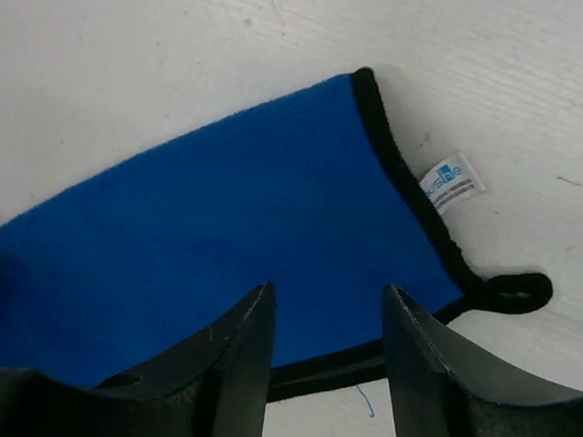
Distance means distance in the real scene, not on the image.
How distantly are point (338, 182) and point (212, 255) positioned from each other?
0.075 m

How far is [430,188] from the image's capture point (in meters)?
0.203

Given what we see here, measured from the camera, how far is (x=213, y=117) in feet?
0.755

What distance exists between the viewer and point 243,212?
0.221 m

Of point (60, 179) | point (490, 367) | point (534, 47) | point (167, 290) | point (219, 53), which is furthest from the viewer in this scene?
point (60, 179)

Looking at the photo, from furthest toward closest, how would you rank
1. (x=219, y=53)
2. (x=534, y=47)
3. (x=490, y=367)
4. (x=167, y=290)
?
(x=167, y=290), (x=219, y=53), (x=534, y=47), (x=490, y=367)

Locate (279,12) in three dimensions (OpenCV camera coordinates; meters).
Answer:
(-0.005, -0.092, 0.210)

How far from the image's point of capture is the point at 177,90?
23.4 cm

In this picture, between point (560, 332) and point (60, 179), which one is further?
point (60, 179)

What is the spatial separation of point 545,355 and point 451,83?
131 millimetres

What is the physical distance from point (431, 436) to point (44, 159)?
261mm

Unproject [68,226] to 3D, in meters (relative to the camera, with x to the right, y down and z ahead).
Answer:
(-0.118, 0.004, 0.254)

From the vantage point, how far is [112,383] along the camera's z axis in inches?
2.84

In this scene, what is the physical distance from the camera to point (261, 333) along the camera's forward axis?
11.6 cm

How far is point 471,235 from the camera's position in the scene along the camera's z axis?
7.91 inches

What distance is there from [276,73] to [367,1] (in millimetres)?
50

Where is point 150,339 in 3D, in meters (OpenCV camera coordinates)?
(-0.079, 0.068, 0.260)

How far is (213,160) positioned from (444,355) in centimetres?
15.8

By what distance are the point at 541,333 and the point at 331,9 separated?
173 millimetres

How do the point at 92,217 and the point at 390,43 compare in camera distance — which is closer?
the point at 390,43

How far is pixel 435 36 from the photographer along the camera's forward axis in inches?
7.52

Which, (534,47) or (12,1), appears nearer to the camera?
(534,47)

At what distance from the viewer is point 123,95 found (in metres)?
0.244
